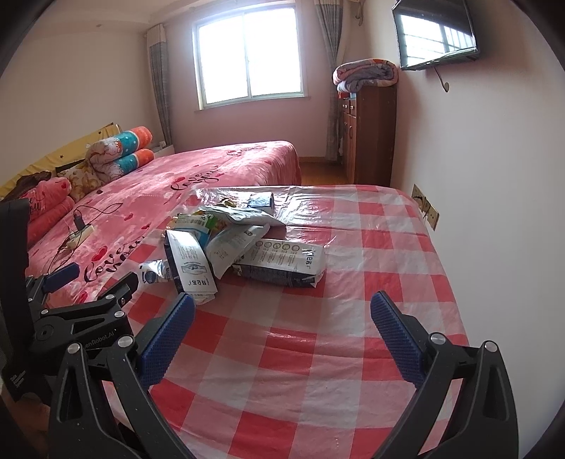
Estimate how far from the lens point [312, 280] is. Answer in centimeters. Roughly 28.5 centimeters.
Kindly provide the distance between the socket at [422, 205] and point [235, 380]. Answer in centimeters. Roughly 118.8 centimeters.
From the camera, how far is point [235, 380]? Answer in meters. Roughly 0.194 meters.
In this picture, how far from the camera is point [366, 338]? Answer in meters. Roughly 0.223 meters.
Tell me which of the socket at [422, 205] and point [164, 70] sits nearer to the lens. The socket at [422, 205].
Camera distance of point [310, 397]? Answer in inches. Roughly 6.9 inches.
